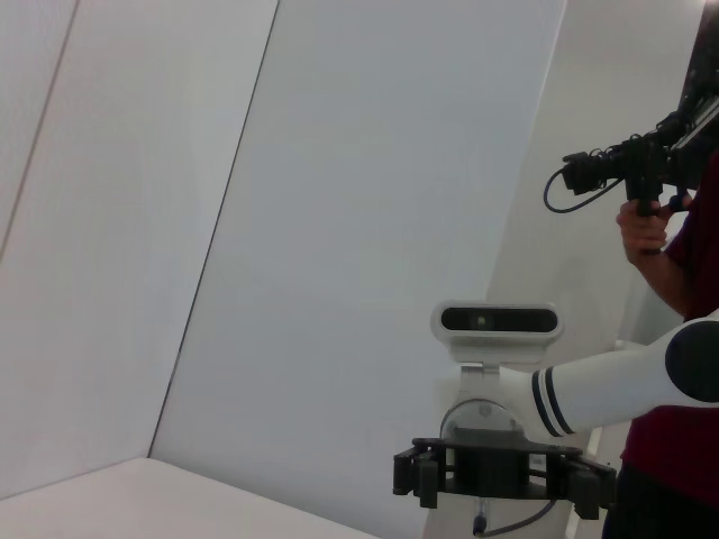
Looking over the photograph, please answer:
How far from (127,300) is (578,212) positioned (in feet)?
4.901

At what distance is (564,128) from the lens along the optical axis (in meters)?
1.994

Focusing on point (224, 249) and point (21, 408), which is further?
point (224, 249)

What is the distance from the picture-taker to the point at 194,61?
821 mm

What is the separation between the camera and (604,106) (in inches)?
77.85

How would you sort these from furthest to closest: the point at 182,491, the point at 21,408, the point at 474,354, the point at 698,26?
the point at 698,26
the point at 182,491
the point at 21,408
the point at 474,354

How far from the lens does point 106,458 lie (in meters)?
0.837

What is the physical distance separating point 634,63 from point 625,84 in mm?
66

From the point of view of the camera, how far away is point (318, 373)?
947 millimetres

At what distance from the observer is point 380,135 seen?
98.6cm

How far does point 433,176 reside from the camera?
973 millimetres

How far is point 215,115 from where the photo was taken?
899 mm

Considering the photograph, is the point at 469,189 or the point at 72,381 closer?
the point at 72,381

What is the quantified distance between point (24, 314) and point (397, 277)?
489 mm

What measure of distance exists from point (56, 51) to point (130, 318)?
1.073 ft

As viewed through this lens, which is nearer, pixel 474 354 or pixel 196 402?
pixel 474 354

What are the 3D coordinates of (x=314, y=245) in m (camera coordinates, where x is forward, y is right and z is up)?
(0.973, -0.054, 0.039)

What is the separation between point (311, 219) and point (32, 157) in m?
0.441

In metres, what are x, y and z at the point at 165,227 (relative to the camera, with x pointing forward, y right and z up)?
(0.839, -0.228, 0.056)

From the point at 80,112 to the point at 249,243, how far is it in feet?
1.202

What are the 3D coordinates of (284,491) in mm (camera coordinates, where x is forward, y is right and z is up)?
(927, -91, -295)

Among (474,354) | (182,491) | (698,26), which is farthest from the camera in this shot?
(698,26)

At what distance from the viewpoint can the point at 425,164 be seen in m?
0.975
